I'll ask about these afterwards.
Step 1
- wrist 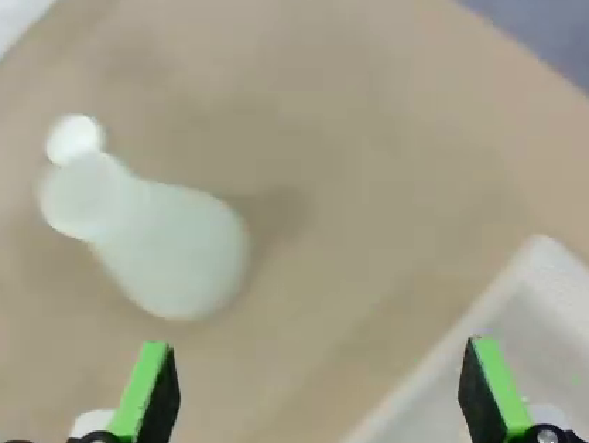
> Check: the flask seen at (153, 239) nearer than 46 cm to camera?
Yep
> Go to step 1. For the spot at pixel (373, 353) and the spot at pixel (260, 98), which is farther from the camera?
spot at pixel (260, 98)
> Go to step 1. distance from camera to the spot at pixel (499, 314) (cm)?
36
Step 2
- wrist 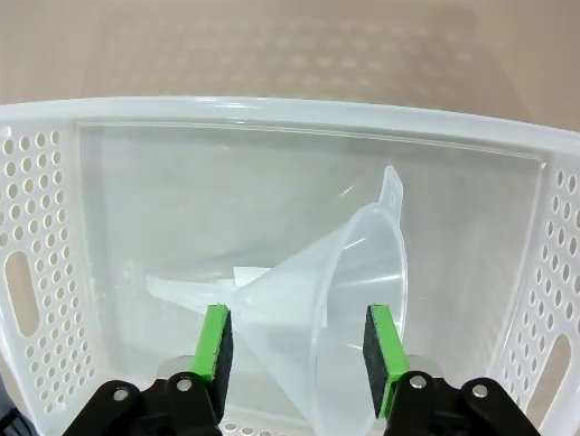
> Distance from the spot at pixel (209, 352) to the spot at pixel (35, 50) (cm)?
23
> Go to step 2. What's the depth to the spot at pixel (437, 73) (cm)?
17
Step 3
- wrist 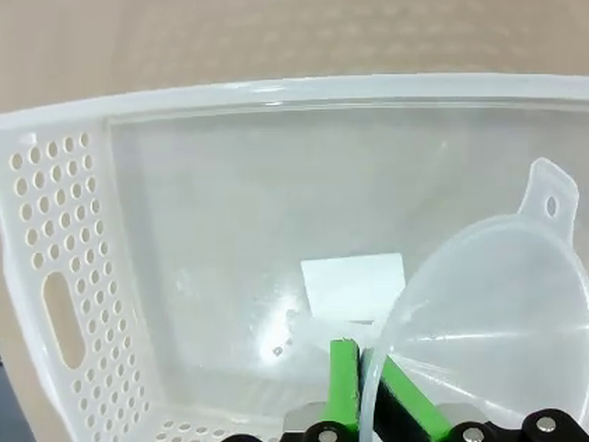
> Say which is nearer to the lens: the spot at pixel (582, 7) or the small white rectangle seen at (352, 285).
spot at pixel (582, 7)
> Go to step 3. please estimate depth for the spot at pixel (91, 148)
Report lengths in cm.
26
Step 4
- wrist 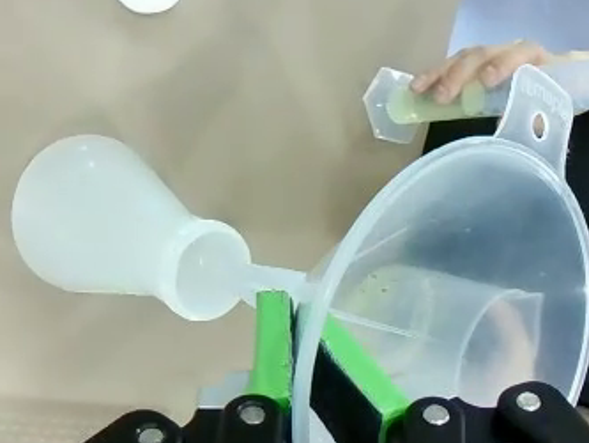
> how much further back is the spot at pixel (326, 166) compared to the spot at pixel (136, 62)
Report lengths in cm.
13
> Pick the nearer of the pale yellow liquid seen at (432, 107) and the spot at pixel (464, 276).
spot at pixel (464, 276)
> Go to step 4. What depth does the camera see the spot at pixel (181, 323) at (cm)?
49
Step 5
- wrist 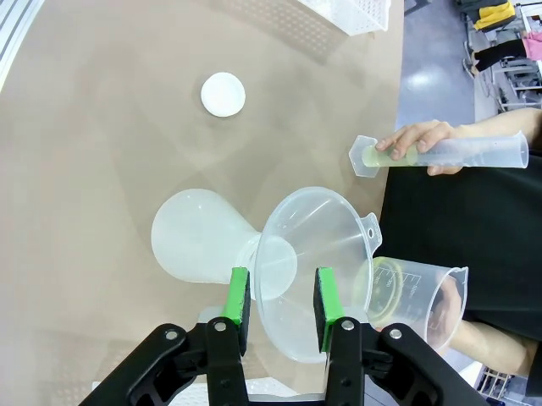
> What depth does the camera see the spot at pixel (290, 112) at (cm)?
41
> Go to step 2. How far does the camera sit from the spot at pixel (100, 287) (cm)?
25
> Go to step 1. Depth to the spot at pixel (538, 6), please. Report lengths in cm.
139
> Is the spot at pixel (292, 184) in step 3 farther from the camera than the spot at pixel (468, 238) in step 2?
Yep
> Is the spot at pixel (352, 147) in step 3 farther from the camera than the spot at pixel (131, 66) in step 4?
Nope
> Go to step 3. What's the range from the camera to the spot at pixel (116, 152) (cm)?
26
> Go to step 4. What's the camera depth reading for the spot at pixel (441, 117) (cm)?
48
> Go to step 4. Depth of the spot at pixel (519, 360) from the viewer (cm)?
20
